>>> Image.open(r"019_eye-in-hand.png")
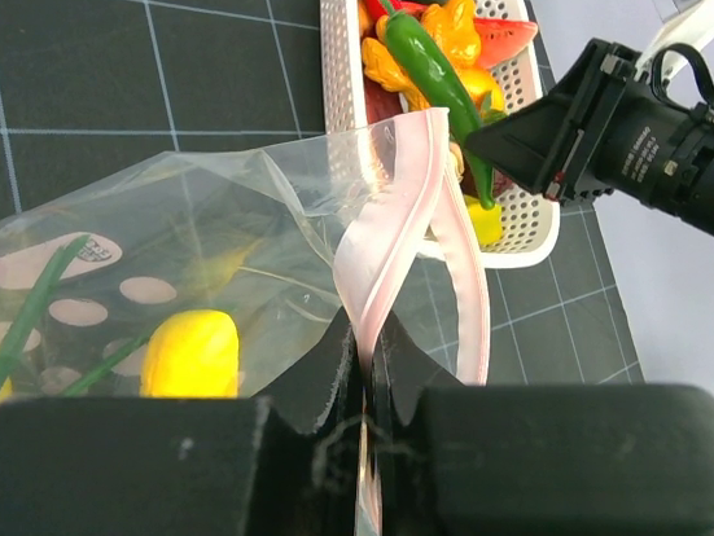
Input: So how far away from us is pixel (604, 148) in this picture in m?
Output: 0.294m
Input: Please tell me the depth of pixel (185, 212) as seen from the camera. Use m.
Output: 0.343m
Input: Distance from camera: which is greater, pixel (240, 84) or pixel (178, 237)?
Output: pixel (240, 84)
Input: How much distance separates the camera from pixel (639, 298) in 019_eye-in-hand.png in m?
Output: 0.701m
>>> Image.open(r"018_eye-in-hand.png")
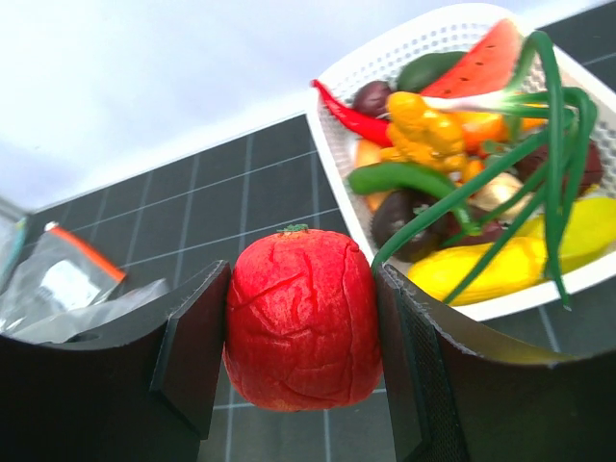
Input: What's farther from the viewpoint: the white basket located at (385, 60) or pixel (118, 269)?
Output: pixel (118, 269)
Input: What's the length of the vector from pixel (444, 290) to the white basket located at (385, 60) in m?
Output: 0.305m
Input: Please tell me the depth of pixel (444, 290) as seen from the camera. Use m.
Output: 0.300m
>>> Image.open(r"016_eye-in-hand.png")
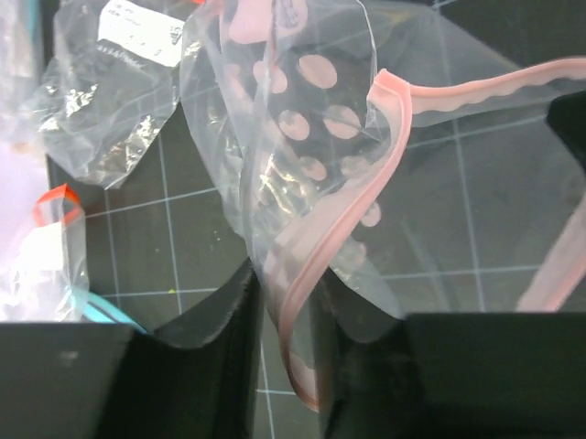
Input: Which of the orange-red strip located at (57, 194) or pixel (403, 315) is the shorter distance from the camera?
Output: pixel (403, 315)
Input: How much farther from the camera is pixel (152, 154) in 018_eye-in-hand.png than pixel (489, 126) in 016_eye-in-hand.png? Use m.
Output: 0.396m
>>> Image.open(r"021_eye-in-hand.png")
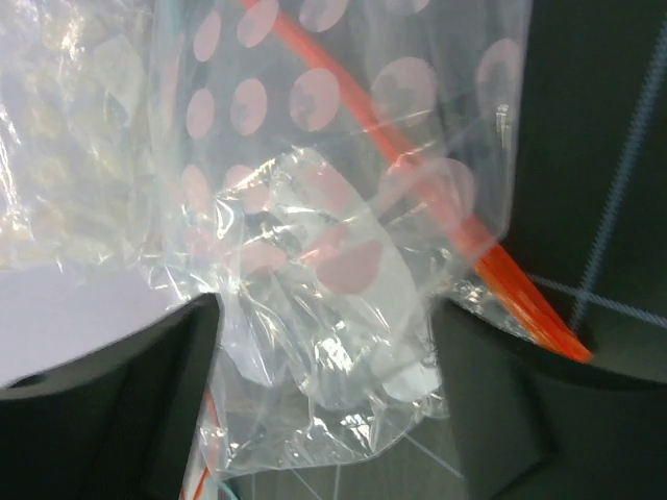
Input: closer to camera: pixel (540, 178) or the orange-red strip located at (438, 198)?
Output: pixel (540, 178)
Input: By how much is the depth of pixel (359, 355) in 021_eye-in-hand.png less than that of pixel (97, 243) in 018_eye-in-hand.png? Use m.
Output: 0.424m
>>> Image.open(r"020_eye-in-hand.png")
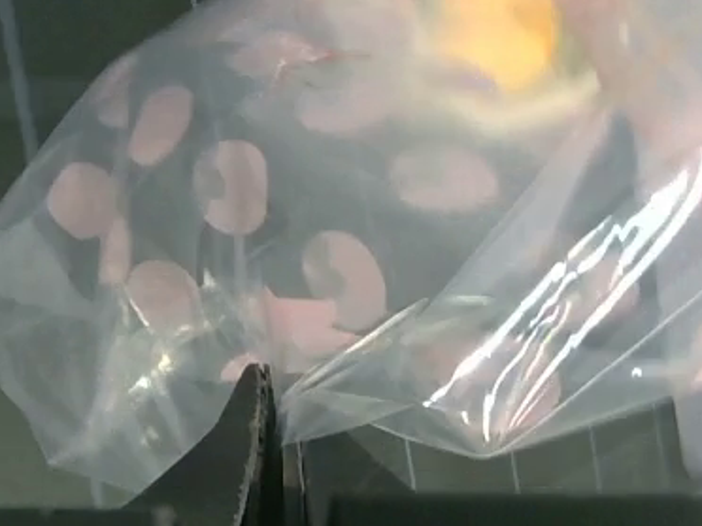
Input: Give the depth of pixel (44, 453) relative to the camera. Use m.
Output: 0.342m
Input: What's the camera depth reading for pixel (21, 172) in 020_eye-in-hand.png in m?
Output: 0.351m
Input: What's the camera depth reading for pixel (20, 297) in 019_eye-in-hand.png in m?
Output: 0.294m
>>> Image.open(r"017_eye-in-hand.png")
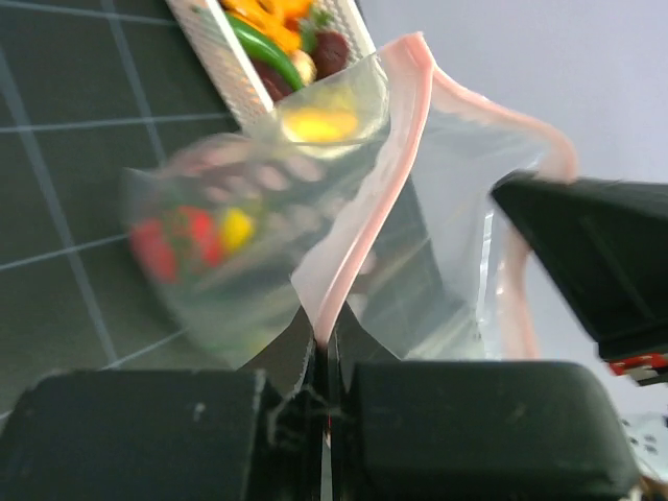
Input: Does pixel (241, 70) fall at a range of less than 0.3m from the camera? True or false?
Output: false
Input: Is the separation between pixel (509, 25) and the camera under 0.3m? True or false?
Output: false
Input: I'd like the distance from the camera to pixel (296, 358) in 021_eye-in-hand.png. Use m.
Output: 0.249m
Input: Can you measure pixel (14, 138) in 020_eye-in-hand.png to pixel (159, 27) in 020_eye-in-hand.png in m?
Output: 0.107m
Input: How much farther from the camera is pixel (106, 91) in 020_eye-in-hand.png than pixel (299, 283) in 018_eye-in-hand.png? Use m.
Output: 0.259m
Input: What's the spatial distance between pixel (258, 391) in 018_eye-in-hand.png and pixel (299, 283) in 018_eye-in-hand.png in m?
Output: 0.036m
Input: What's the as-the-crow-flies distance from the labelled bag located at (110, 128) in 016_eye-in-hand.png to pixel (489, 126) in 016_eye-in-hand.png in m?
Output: 0.387m
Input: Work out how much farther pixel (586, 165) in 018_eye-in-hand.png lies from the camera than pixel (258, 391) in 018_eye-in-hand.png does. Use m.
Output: 0.194m
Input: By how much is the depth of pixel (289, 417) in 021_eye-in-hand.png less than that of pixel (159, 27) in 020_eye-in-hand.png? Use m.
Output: 0.152m
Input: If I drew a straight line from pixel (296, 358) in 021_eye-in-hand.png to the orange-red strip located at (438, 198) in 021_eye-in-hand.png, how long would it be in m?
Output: 0.136m
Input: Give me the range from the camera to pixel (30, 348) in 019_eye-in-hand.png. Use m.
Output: 0.290m
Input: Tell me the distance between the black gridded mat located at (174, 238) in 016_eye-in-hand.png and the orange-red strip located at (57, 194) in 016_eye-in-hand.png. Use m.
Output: 0.131m
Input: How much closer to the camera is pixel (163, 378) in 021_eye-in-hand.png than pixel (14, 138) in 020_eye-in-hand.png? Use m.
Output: 0.252m
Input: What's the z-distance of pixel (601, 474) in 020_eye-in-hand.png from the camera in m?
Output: 0.635m
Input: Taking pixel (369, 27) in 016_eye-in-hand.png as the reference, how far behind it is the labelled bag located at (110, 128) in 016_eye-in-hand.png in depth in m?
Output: 0.110m
